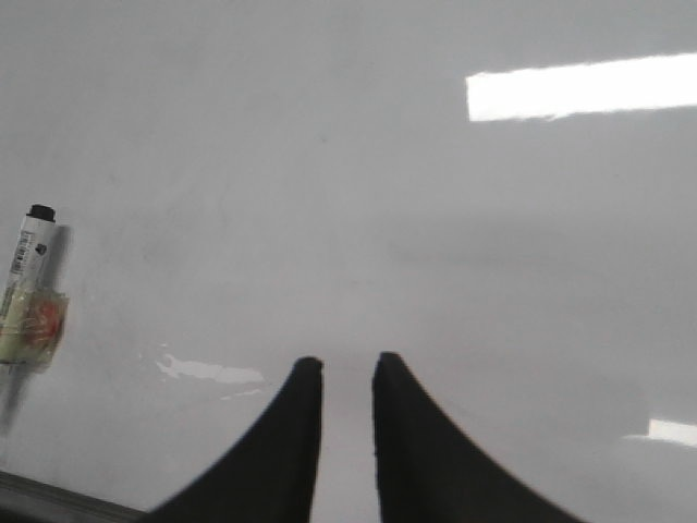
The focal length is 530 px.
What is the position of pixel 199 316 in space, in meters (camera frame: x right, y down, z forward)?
(-0.084, 0.037, 0.294)

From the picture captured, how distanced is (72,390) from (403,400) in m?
0.29

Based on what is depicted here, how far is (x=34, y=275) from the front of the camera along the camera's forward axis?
313mm

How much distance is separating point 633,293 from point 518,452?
8.2cm

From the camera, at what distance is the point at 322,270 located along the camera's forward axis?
0.27m

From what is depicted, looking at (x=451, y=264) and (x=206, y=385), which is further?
(x=206, y=385)

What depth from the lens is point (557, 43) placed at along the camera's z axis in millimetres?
246

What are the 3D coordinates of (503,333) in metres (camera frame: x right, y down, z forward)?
(0.067, 0.037, 0.237)

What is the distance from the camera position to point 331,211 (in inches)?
10.81

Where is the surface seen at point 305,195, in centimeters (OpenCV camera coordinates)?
(-2.5, -2.9, 28.1)

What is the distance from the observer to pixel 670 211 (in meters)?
0.22

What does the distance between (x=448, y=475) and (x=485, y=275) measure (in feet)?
0.59

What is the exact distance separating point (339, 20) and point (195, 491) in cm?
27.0

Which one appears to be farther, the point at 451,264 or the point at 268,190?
the point at 268,190

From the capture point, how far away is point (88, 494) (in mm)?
302

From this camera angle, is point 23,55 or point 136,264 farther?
point 23,55

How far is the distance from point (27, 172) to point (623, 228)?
1.170 ft

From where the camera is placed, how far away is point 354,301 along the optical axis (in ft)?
0.86

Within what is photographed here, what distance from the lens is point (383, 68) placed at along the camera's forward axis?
276 millimetres

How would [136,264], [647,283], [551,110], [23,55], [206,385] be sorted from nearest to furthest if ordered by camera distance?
[647,283] < [551,110] < [206,385] < [136,264] < [23,55]

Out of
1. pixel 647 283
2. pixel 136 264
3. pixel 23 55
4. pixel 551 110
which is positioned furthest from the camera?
pixel 23 55

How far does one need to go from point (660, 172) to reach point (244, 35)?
0.750ft

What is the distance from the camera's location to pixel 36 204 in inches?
13.77
